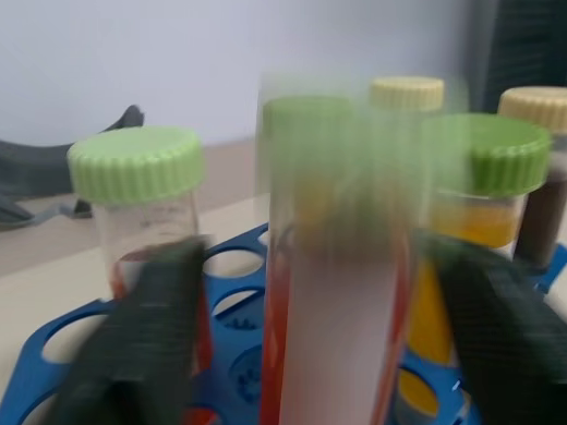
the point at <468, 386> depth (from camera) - 0.080 m.
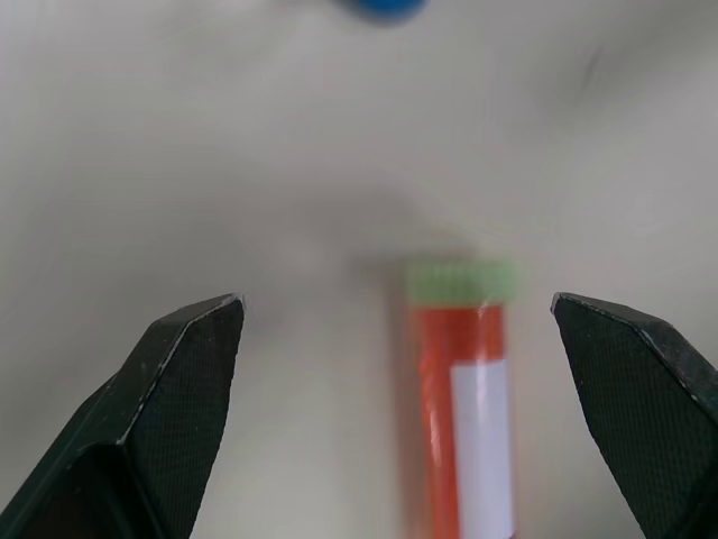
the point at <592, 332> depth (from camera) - 0.085 m.
